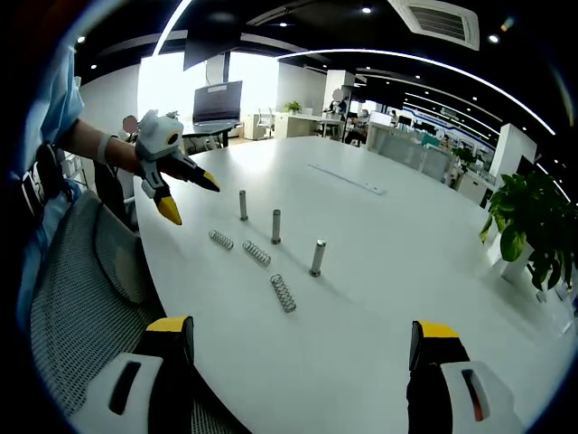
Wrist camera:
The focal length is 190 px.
In this picture, how far from the camera is the point at (182, 89)? Use a full sentence. Looking through the camera, the point at (182, 89) is about 250.7 centimeters away.
I need to know: is the point at (295, 125) over 200 centimeters from the camera? Yep
Please report the distance between the lens and the point at (363, 171). Use a full sentence. The estimated depth of the point at (363, 171) from the camera is 69.2 centimeters.
Quick one: depth of the point at (208, 105)? Use a full sentence. Measured from the camera, the point at (208, 105) is 82.6 centimeters away.
Which one is deeper in the image, the point at (286, 189) or the point at (362, 184)? Use a full sentence. In this photo, of the point at (362, 184) and the point at (286, 189), the more distant one is the point at (362, 184).
